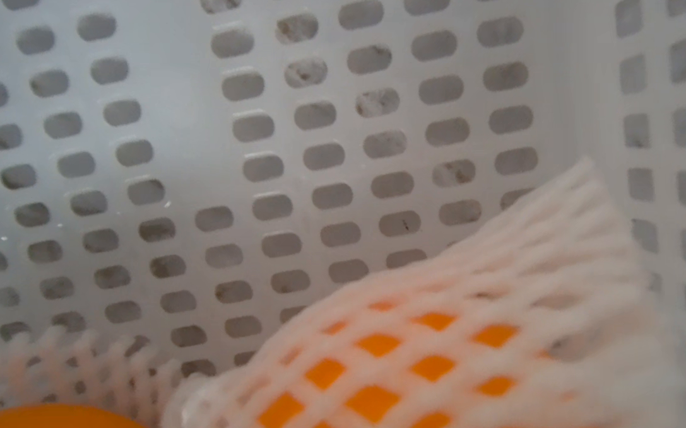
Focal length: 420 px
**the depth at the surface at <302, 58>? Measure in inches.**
4.3in

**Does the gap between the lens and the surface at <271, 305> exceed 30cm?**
Nope

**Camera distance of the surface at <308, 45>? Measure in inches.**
4.2in

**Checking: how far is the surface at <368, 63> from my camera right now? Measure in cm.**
10.5cm

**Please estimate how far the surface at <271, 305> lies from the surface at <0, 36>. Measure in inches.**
3.5in

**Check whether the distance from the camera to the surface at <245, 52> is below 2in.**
Nope

